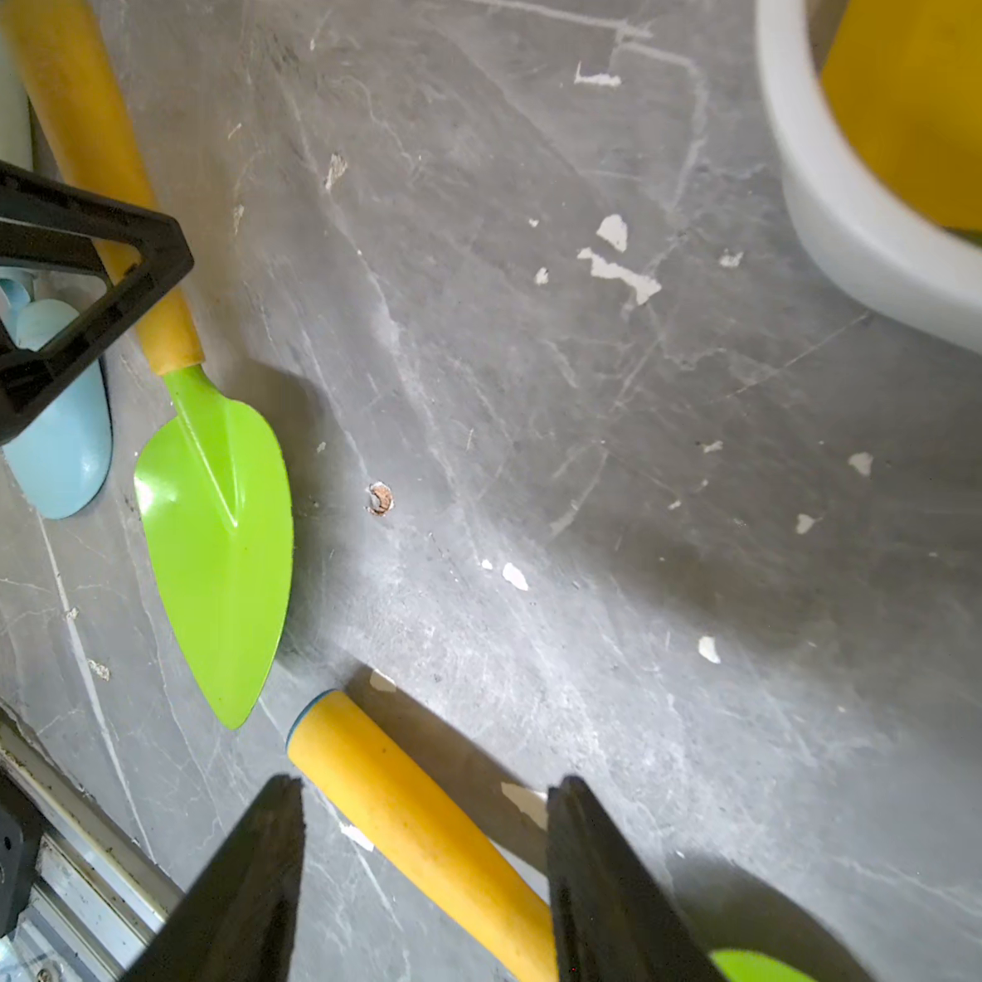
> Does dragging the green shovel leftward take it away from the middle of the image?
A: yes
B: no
A
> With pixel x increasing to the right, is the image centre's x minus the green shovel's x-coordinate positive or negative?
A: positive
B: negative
A
